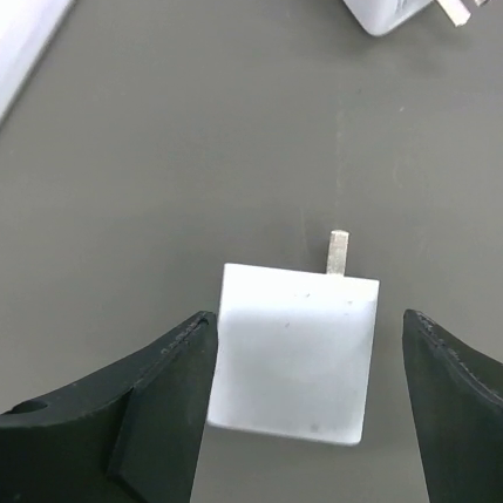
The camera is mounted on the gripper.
Q: To move the metal prong farther from the frame's centre, would a right or left pan of the camera help?
A: left
Q: Assuming x increases rightward, does the metal prong have a larger x-coordinate than the image's centre pixel?
A: yes
